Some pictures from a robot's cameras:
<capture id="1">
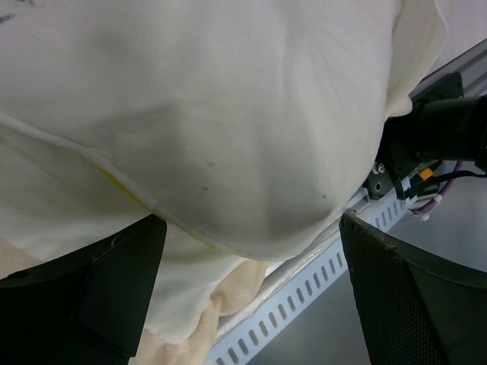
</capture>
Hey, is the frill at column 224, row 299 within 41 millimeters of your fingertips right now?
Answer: no
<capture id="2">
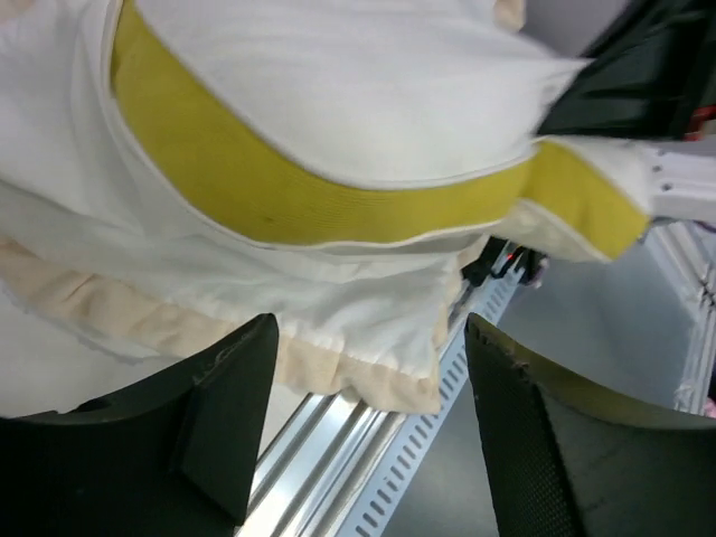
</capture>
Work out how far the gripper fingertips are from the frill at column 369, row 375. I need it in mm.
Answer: 238 millimeters
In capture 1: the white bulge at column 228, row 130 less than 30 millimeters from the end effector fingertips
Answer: no
